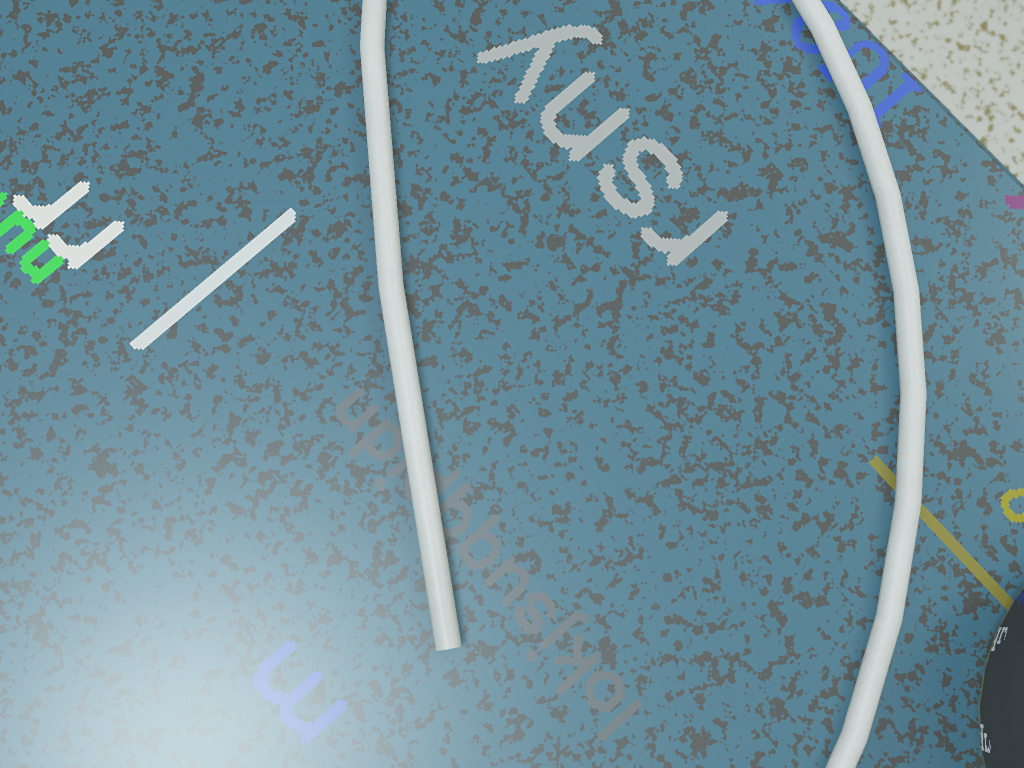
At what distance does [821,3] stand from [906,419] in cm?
9.1

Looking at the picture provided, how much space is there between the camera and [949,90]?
1.242 metres

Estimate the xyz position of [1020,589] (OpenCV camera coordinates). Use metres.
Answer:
(0.103, 0.041, 0.267)

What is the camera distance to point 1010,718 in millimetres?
243

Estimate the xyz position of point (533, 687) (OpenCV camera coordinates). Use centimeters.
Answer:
(0.4, 6.0, 26.4)

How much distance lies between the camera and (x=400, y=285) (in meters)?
0.273

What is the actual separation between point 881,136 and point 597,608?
0.115 metres

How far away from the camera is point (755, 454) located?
0.892 ft

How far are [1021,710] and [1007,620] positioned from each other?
25mm

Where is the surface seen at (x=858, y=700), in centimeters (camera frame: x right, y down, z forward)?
(6.8, 6.2, 25.9)

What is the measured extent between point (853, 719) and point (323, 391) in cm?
12.4

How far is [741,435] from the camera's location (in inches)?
10.72

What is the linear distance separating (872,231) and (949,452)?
0.049 metres

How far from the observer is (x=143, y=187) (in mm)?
281

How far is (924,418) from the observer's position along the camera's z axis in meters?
0.269

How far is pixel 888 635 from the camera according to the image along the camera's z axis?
26.1 cm

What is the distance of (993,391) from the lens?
274 mm

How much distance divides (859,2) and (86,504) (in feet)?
3.733
